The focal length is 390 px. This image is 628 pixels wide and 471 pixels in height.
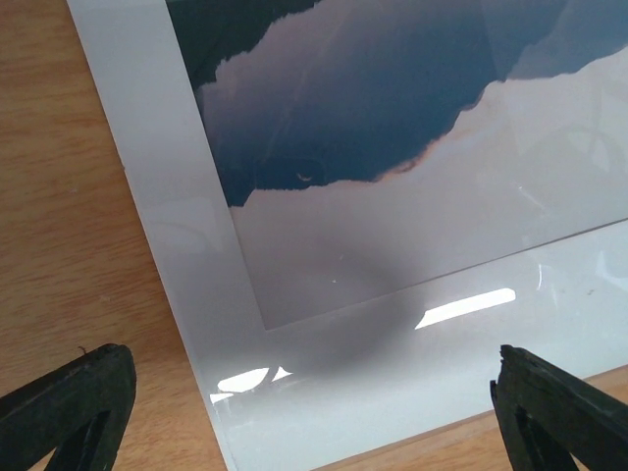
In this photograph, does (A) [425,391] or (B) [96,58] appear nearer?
(B) [96,58]

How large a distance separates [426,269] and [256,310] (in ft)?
0.180

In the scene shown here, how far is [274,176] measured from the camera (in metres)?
0.113

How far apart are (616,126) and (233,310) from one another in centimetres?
13.5

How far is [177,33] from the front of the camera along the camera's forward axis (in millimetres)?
106

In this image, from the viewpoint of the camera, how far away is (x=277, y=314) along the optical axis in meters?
0.118

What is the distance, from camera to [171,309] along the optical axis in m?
0.116

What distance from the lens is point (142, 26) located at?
10.6cm

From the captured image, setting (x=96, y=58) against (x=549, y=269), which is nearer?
(x=96, y=58)

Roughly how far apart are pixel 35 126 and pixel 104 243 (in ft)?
0.123

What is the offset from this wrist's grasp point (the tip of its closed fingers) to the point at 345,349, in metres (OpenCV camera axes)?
(0.010, 0.003, 0.027)

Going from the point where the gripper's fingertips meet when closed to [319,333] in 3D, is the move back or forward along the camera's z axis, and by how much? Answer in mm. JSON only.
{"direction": "forward", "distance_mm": 25}

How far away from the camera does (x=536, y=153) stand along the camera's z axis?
0.397 feet

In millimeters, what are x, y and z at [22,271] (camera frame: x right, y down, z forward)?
(-84, 11, 111)

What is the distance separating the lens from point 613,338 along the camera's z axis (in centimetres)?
13.2

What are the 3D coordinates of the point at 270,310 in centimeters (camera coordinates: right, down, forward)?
(-1.2, 2.4, 11.8)

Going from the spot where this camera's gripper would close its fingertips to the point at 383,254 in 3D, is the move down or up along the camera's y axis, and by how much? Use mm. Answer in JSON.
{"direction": "up", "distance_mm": 27}

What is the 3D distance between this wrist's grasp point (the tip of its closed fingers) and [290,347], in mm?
26

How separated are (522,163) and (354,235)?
0.191ft

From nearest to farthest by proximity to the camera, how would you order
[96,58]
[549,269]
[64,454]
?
1. [64,454]
2. [96,58]
3. [549,269]

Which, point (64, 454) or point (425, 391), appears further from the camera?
point (425, 391)

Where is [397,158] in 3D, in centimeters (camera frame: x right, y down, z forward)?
(2.6, -2.2, 11.6)

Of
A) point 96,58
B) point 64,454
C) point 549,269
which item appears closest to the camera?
point 64,454

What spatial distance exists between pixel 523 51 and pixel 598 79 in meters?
0.027

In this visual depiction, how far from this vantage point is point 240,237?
0.376 ft

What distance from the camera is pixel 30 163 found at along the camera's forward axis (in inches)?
4.24

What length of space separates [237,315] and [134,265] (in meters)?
0.034
